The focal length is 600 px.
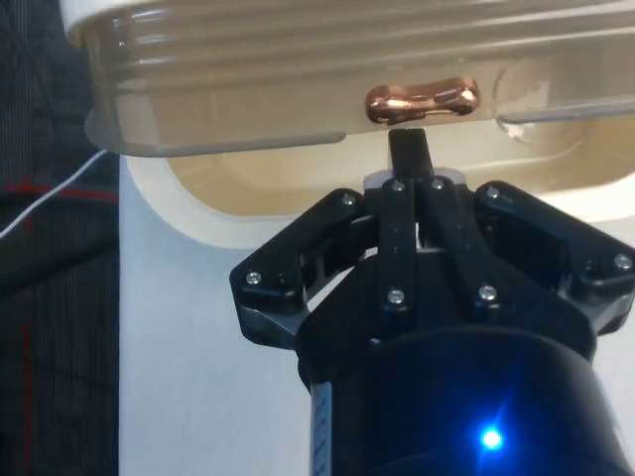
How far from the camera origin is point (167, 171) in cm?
37.5

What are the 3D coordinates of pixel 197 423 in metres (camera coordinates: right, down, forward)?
(-0.113, 0.163, 0.563)

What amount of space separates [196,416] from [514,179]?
349mm

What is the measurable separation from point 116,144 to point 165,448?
0.403m

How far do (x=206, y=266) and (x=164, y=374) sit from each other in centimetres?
11.2

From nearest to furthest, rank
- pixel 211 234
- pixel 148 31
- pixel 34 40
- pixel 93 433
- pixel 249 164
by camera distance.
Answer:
pixel 148 31 → pixel 211 234 → pixel 249 164 → pixel 34 40 → pixel 93 433

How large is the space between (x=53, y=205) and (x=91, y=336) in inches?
12.60

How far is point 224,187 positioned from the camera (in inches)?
17.34

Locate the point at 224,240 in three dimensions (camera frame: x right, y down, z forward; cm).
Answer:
(-5.9, -0.5, 37.7)

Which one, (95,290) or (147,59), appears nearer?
(147,59)

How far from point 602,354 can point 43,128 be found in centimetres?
127.1

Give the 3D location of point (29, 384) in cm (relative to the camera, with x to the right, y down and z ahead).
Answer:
(-71.4, 33.4, 149.9)

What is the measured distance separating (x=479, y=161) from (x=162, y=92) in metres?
0.309

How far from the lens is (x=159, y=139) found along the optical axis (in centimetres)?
24.3

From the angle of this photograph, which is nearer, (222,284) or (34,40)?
(222,284)

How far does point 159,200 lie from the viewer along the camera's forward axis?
1.232 ft

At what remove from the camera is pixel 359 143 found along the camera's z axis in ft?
1.613

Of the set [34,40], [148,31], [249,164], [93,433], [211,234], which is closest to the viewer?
[148,31]

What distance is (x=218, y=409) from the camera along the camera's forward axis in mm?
557

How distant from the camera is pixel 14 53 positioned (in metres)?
1.342

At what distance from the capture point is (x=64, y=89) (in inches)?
52.99

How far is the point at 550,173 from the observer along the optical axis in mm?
450

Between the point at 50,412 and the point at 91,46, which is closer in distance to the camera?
the point at 91,46
